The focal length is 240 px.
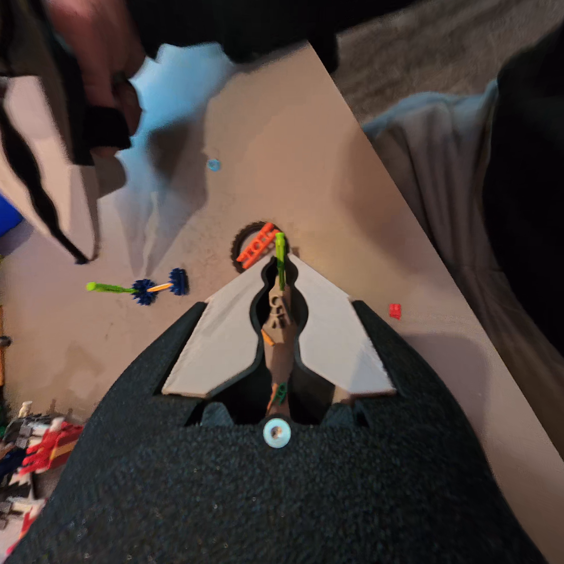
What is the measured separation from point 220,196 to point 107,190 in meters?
0.08

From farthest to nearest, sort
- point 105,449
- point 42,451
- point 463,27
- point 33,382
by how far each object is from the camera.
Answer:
1. point 463,27
2. point 33,382
3. point 42,451
4. point 105,449

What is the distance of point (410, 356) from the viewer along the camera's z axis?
7.3 cm

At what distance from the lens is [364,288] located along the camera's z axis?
156mm

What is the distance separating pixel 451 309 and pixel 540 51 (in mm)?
207

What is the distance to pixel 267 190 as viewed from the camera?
187 millimetres

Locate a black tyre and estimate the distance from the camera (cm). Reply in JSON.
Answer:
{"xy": [235, 247], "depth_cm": 18.0}

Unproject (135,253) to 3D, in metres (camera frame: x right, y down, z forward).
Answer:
(-0.133, -0.026, 0.216)

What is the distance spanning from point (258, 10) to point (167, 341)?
9.49 inches

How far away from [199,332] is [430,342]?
13.3 cm

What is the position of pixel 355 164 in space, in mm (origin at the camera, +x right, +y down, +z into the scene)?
(53, -84, 169)

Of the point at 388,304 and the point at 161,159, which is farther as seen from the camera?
the point at 161,159

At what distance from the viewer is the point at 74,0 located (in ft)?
0.42

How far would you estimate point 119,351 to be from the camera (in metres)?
0.20

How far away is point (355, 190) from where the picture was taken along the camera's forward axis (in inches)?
6.56

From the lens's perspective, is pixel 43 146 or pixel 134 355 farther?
pixel 134 355

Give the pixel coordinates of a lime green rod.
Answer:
[280, 253]

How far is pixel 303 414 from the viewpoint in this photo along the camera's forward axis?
0.15m

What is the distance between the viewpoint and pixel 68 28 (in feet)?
0.42
